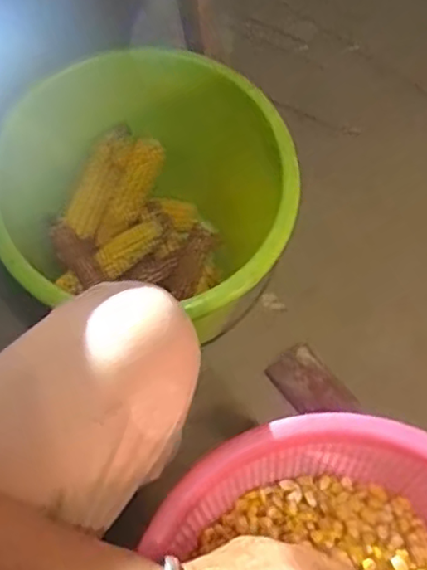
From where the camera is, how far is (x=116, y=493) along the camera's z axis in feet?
1.349

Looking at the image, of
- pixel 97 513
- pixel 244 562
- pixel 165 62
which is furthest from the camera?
pixel 165 62

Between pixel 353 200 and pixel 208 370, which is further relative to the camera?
pixel 353 200

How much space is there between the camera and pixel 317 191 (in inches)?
41.33

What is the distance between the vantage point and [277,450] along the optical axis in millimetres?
450

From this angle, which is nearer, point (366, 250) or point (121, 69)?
point (121, 69)

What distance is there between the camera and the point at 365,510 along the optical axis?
1.600 feet

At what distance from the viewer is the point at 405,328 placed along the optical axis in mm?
976

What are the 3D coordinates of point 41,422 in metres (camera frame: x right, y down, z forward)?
(-0.103, 0.082, 0.376)

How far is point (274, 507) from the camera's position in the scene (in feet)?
1.576

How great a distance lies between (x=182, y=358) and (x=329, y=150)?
756mm

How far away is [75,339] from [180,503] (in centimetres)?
12.9

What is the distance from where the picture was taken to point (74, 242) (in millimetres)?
869

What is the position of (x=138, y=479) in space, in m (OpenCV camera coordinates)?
(-0.052, 0.129, 0.429)

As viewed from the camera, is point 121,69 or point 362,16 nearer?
point 121,69

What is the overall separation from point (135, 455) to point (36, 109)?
0.521m

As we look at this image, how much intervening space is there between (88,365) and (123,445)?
0.054 meters

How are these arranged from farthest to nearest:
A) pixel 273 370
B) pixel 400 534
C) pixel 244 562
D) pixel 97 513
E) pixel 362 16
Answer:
pixel 362 16
pixel 273 370
pixel 400 534
pixel 97 513
pixel 244 562

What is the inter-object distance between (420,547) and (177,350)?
9.13 inches

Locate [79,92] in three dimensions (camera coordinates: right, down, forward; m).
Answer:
(-0.169, -0.242, 0.769)

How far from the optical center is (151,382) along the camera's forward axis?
0.403 metres

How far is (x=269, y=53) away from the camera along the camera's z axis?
1.114 meters

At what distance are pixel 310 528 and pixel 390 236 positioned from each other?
2.235ft
